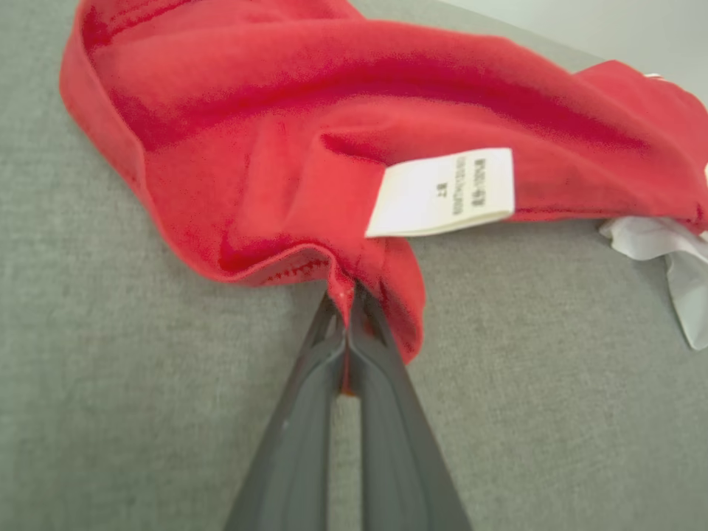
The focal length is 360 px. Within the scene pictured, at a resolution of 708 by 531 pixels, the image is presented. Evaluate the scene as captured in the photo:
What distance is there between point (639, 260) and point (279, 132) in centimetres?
19.4

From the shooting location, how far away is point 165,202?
0.104 metres

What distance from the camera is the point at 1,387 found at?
74 millimetres

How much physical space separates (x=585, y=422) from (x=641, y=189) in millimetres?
101

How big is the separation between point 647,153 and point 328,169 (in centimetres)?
14.8

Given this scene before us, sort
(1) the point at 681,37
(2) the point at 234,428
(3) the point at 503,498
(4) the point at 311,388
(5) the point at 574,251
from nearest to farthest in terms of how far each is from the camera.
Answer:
(4) the point at 311,388 → (2) the point at 234,428 → (3) the point at 503,498 → (5) the point at 574,251 → (1) the point at 681,37

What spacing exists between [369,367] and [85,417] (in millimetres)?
66

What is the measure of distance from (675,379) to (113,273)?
0.232m

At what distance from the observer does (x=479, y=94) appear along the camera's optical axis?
0.142m

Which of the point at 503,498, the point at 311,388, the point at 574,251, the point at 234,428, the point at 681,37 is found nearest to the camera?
the point at 311,388

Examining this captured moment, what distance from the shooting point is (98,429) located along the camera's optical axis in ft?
0.257

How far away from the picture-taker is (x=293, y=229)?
100mm

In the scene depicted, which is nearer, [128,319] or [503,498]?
[128,319]

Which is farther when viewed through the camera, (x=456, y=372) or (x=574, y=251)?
(x=574, y=251)

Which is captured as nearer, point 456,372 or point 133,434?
point 133,434

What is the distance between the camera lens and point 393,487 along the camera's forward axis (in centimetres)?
5.5

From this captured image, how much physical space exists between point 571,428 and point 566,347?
0.030m

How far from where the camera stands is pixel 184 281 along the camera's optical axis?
9.8 cm

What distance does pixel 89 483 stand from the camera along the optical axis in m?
0.074

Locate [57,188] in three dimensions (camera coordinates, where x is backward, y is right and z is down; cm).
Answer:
(-9.6, -8.4, -2.2)

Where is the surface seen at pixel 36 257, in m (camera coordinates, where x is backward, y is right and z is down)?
(-0.087, -0.081, -0.002)

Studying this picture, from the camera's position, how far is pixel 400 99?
0.454 ft

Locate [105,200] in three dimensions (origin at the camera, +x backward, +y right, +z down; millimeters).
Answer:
(-99, -72, -19)
